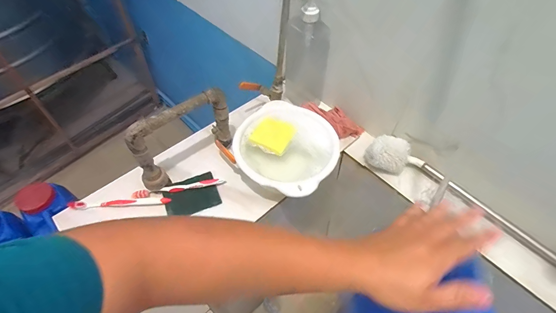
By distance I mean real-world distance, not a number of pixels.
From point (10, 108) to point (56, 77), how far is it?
0.778 ft

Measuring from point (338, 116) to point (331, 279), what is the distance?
1.500 ft

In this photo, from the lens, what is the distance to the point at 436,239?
1.102 feet

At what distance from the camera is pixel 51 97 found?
1.484 metres

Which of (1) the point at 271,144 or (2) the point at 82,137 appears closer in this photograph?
(1) the point at 271,144

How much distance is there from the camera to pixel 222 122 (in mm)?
609

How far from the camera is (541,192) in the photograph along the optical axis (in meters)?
0.505

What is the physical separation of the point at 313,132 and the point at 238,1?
107.1 centimetres

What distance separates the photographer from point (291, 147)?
60.3 cm

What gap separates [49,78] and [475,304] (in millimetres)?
1756

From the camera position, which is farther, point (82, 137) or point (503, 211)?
point (82, 137)

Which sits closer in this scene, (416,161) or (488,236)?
(488,236)

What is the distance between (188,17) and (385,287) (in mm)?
1462

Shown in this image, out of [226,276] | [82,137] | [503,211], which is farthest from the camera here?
[82,137]

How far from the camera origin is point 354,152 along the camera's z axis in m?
0.680

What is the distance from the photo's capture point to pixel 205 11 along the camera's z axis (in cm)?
140.1

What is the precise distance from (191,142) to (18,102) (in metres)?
1.225

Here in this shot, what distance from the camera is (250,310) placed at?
2.727 ft

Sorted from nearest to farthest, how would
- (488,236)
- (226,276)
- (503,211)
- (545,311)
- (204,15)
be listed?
(226,276), (488,236), (503,211), (545,311), (204,15)

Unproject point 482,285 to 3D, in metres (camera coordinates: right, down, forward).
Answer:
(0.205, 0.128, 0.301)

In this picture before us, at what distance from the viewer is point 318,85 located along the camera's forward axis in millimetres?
742

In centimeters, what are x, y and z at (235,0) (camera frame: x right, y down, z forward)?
(-20.0, -72.5, 140.1)

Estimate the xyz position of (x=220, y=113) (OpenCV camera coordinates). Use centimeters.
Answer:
(-11.3, -8.5, 59.0)
